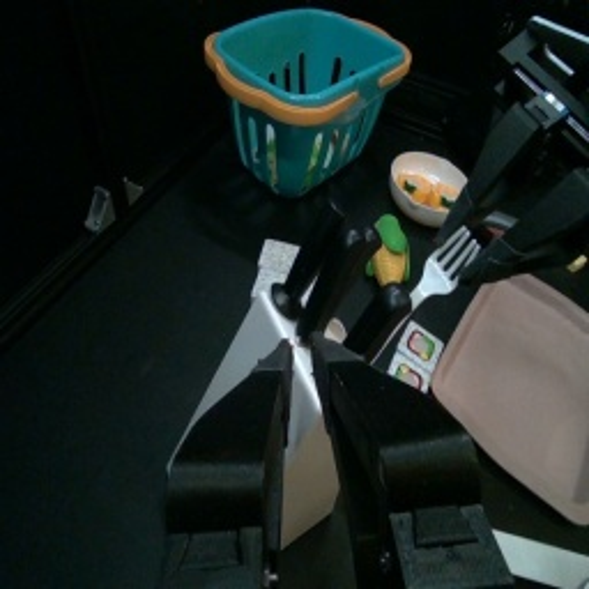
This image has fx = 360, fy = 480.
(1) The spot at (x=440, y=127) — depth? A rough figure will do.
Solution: 568mm
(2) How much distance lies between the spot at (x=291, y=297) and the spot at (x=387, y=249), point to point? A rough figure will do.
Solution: 256mm
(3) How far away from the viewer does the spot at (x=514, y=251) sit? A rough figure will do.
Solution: 173mm
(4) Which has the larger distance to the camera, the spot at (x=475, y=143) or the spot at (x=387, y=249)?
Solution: the spot at (x=475, y=143)
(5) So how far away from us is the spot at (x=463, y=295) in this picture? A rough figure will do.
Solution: 399mm
